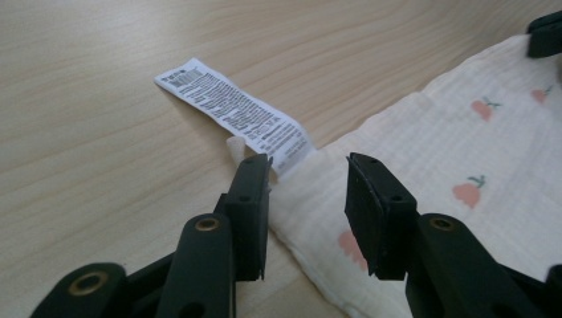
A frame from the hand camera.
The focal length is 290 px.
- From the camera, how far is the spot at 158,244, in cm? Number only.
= 11.5
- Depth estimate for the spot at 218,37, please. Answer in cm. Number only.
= 18.6
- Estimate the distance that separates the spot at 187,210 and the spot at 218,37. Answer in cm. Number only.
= 11.8
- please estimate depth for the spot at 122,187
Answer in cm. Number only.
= 12.3
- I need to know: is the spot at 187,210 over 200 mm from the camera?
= no
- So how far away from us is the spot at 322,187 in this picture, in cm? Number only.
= 13.3
